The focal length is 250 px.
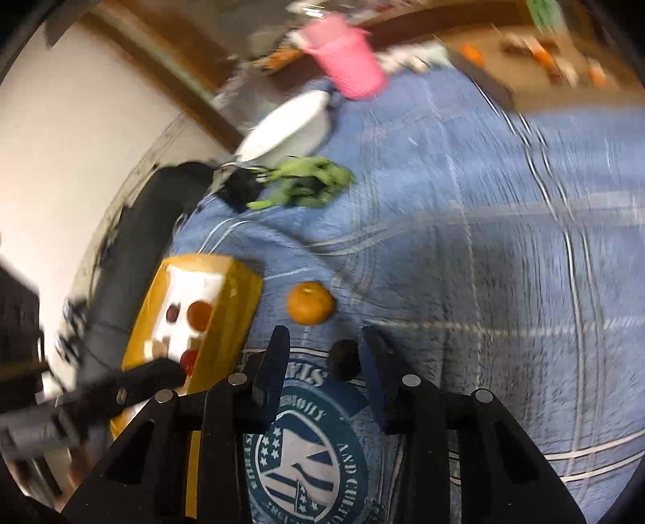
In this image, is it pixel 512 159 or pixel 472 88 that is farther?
pixel 472 88

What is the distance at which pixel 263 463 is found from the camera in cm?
14.1

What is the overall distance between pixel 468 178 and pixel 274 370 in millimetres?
179

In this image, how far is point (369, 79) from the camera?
0.282 m

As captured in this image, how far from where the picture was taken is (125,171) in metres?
0.934

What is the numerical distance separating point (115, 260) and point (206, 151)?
0.847 m

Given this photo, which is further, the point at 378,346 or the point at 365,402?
the point at 365,402

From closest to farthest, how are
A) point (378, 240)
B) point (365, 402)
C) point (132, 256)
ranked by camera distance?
point (365, 402), point (378, 240), point (132, 256)

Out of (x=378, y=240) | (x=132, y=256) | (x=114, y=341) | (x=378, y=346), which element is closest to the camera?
(x=378, y=346)

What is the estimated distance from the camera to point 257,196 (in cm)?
32.6

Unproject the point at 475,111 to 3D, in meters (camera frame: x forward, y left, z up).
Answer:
(0.172, -0.153, 0.156)

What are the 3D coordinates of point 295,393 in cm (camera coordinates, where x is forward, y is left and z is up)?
(15.6, 1.7, -8.6)

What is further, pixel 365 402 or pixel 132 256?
pixel 132 256

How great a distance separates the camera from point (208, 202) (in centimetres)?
42.6

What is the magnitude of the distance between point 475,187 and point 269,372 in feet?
0.573

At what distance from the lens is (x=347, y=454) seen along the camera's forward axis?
0.117 meters

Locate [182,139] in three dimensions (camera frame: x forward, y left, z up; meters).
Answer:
(1.156, 0.814, 0.763)

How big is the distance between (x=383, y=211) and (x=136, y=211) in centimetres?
114.5

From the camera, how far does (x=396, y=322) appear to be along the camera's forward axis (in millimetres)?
121

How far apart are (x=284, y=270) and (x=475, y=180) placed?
17.8cm

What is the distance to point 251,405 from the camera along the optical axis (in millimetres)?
70

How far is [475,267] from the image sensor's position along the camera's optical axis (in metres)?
0.122

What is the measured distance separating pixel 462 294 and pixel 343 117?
29.8cm
